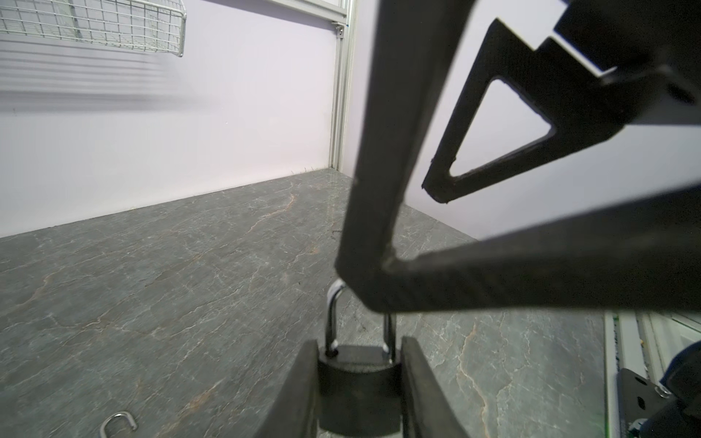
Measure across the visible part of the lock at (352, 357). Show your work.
Physical size ~ 2.7 cm
Edge pixels: (319, 358), (396, 357)
Size in pixels = sqrt((396 - 319)**2 + (358 - 357)**2) = 77 px
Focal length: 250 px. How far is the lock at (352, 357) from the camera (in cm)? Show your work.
Depth = focal length * physical size / size in pixels = 250 * 2.7 / 77 = 8.8 cm
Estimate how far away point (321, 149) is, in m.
0.811
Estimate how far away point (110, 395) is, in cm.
22.3
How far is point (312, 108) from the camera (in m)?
0.728
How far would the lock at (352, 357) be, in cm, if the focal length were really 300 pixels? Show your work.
Depth = focal length * physical size / size in pixels = 300 * 2.7 / 77 = 10.5 cm
